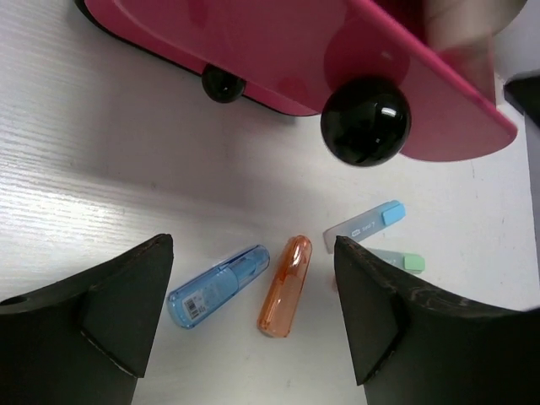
Query: Estimate the camera's range to the surface at (x=379, y=286). Reply in plain English.
Result: About 9.0 centimetres from the camera.
Query: Estimate the camera's range to the surface at (x=204, y=53). Reply in plain English.
Result: 11.3 centimetres from the camera.
Query: Pick the farther one: the surface at (x=318, y=391) or the surface at (x=114, y=289). Reply in plain English.
Result: The surface at (x=318, y=391), I'd say.
Query: Give the depth of the surface at (x=45, y=48) relative to the camera. Reply in plain English.
Result: The depth is 19.4 centimetres.
Query: Is the surface at (x=170, y=130) less than 31 centimetres out from the lens?
Result: yes
